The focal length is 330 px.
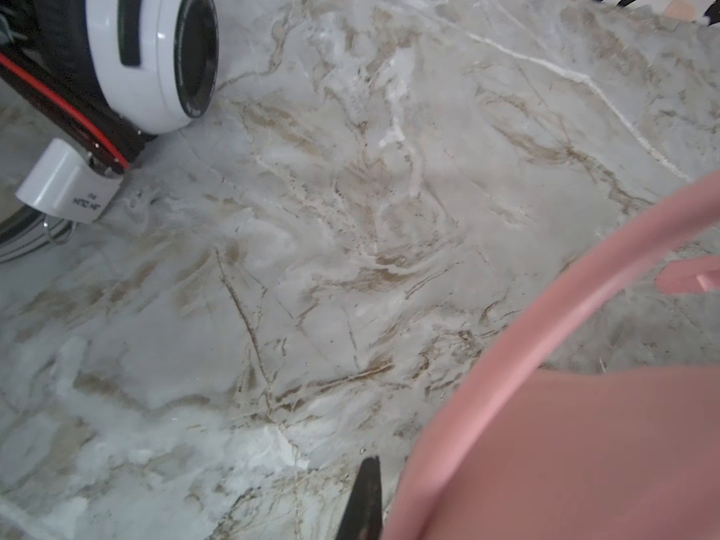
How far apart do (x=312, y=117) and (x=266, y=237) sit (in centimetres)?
10.2

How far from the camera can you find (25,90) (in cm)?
18.3

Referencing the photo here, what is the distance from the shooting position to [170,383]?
0.681ft

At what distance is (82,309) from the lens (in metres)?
0.214

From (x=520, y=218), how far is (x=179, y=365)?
0.905 ft

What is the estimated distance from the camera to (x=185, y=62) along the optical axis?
0.652 feet

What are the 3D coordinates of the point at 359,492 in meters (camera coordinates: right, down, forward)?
(0.000, 0.049, 0.076)

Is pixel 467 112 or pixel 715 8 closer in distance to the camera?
pixel 467 112

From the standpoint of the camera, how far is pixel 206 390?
0.685 feet

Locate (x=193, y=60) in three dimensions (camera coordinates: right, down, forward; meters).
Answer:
(-0.093, -0.111, 0.209)

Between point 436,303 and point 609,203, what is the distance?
211 mm

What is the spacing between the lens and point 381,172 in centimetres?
27.2

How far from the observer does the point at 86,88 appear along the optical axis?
7.34 inches

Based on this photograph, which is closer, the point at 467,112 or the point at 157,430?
the point at 157,430

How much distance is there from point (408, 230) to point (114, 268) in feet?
0.633

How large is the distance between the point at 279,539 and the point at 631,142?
1.493 ft

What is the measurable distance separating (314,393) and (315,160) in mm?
161

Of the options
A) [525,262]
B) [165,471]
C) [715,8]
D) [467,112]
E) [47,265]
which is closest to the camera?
[165,471]

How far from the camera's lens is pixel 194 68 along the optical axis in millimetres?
212

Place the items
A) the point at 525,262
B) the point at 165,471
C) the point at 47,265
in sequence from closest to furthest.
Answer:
the point at 165,471, the point at 47,265, the point at 525,262

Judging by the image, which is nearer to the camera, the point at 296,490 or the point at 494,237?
the point at 296,490

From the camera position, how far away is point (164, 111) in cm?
20.6

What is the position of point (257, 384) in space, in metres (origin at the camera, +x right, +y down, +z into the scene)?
(-0.062, 0.067, 0.213)
